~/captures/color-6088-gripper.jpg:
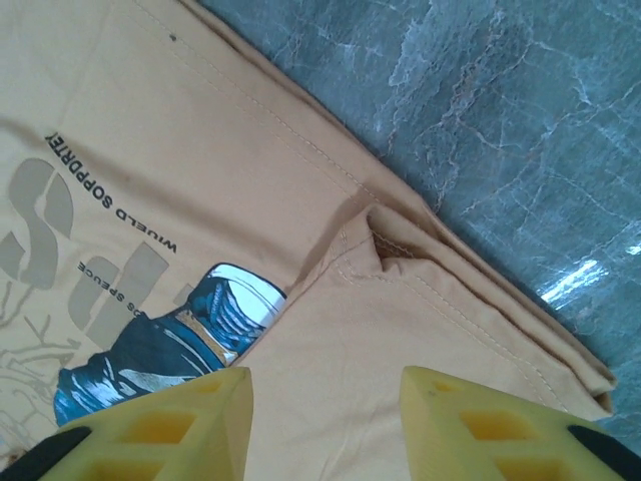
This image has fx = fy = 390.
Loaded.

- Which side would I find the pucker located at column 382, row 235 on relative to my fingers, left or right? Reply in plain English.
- The pucker located at column 382, row 235? right.
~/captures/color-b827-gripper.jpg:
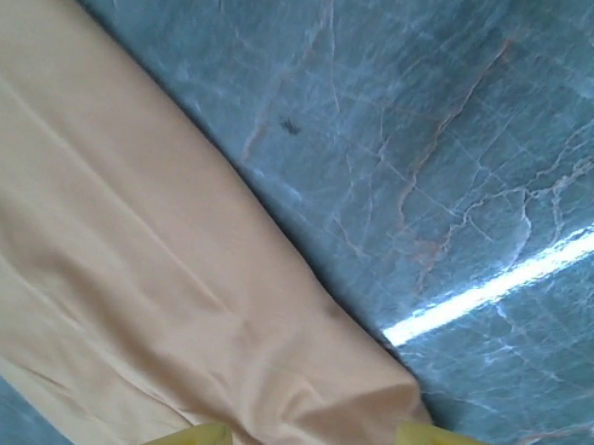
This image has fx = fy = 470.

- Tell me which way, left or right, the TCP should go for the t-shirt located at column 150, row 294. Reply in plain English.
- Easy: left.
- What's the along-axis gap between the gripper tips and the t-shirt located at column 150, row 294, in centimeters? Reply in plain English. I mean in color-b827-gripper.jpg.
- About 11.6 cm, forward only.
